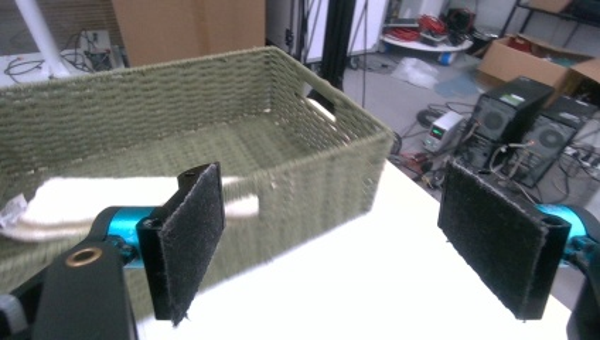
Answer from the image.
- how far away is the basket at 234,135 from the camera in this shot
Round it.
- roughly 0.48 meters
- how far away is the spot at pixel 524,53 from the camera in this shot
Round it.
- roughly 2.01 meters
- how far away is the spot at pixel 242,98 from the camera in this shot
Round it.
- roughly 0.49 meters
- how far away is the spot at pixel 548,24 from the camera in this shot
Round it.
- roughly 2.47 meters
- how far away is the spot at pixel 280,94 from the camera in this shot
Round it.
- roughly 0.49 meters
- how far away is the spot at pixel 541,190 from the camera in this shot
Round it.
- roughly 1.43 meters
